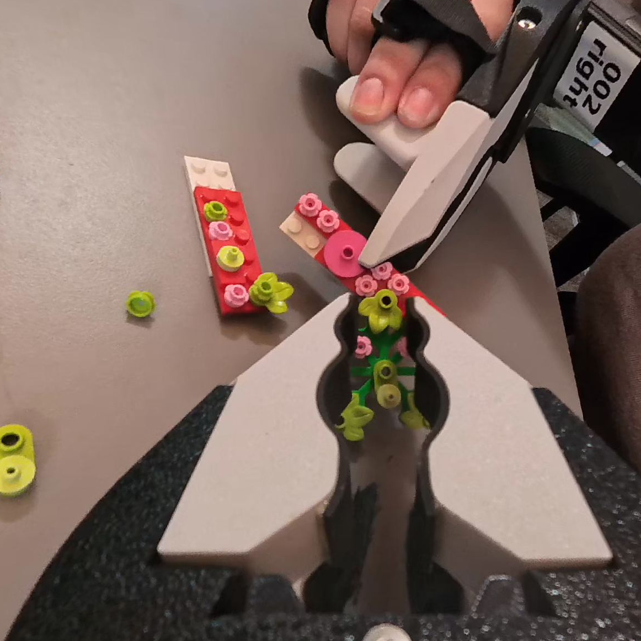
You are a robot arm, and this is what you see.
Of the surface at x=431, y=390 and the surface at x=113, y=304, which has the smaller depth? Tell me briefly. The closer one is the surface at x=431, y=390.
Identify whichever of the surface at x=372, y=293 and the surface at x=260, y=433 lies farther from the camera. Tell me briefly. Looks like the surface at x=372, y=293.
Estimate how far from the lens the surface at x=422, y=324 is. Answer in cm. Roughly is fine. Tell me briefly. About 12 cm from the camera.
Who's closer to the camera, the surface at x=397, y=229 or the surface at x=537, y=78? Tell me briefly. The surface at x=397, y=229 is in front.
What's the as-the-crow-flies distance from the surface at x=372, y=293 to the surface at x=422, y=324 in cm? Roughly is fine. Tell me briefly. Estimated: 4 cm.
